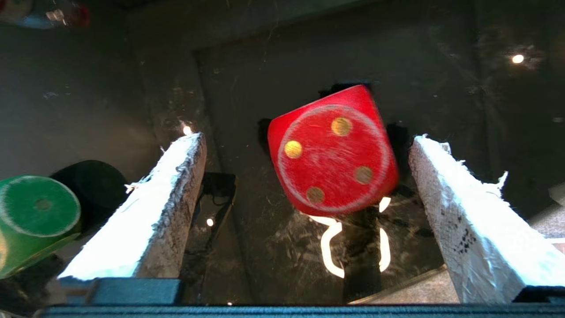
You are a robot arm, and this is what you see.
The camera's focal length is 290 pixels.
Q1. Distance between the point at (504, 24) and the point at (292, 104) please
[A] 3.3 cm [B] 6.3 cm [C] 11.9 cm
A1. C

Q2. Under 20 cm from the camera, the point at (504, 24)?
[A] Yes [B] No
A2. A

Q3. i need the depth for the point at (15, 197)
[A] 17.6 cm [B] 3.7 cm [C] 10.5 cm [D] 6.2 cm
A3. A

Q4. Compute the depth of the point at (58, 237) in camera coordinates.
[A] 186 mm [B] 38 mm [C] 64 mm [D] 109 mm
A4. A

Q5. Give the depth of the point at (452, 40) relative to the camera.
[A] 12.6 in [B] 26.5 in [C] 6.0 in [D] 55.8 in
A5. C

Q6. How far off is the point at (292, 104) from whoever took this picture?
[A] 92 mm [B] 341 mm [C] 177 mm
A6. C

